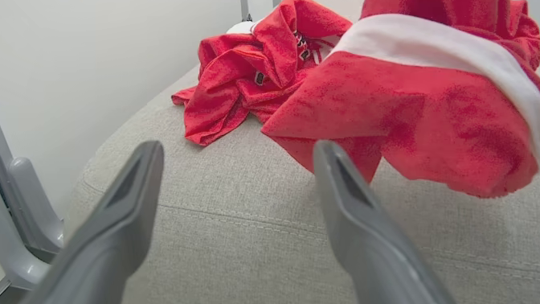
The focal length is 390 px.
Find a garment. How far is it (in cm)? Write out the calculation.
Pixel: (259, 62)
Opposite edges: (186, 132), (311, 0)
Apparent span = √((311 − 186)² + (132 − 0)²) = 182 px
Actual span ≈ 17.8 cm
Distance from the camera = focal length × actual span ÷ apparent span = 390 × 17.8 ÷ 182 = 38.1 cm
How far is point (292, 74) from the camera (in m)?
0.384
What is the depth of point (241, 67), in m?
0.392
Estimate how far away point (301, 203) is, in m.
0.314
